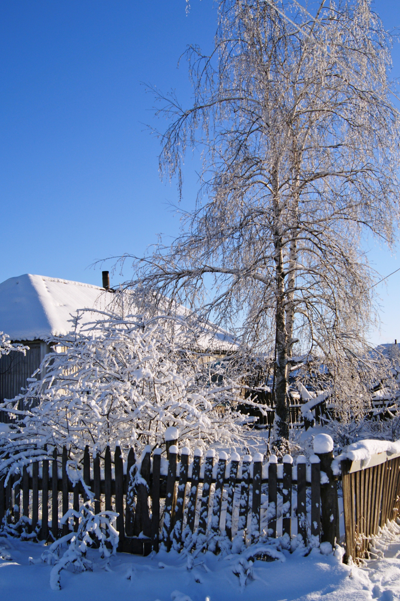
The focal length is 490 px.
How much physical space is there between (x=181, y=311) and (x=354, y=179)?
3.78 metres

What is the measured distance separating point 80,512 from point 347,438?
22.5 ft

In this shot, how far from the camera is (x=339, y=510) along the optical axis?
507cm

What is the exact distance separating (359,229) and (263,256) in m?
1.76

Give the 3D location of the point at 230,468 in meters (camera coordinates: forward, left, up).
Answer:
(4.83, -0.30, -1.68)

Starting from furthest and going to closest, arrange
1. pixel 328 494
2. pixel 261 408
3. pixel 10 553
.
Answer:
pixel 261 408 → pixel 10 553 → pixel 328 494

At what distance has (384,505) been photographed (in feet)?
17.7

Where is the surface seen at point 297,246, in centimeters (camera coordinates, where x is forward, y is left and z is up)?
(831, -165, 90)

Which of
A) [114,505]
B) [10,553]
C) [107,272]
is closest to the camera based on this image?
[10,553]

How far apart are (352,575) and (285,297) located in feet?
15.6

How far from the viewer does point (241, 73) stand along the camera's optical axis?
27.0 ft

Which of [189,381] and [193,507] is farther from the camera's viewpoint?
[189,381]

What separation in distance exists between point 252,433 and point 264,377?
2405 mm

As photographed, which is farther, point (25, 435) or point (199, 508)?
point (25, 435)

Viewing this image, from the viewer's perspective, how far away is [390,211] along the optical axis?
8.07 meters

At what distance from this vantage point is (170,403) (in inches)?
231

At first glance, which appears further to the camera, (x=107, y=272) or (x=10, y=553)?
(x=107, y=272)

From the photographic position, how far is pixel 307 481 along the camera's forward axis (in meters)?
4.51

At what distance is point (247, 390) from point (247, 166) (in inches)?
275

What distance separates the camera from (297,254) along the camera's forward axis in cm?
836

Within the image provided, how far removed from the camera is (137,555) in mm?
5041

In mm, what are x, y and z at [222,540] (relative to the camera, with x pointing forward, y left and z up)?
(4698, -223, -2352)

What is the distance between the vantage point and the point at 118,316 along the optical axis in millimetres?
7552
